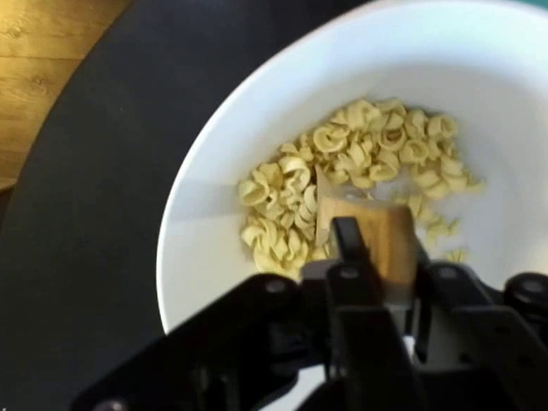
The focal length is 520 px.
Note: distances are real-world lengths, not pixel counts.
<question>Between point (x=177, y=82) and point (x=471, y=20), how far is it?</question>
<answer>25.5 centimetres</answer>
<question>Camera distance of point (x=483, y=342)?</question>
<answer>9.3 centimetres</answer>
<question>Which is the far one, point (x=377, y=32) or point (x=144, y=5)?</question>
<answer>point (x=144, y=5)</answer>
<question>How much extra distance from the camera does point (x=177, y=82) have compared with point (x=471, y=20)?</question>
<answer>18.7 centimetres</answer>
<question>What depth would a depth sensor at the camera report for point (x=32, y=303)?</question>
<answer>51.3 centimetres</answer>
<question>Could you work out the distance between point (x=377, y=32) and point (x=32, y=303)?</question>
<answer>42.8 centimetres</answer>
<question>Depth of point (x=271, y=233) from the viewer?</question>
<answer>34.5 centimetres</answer>
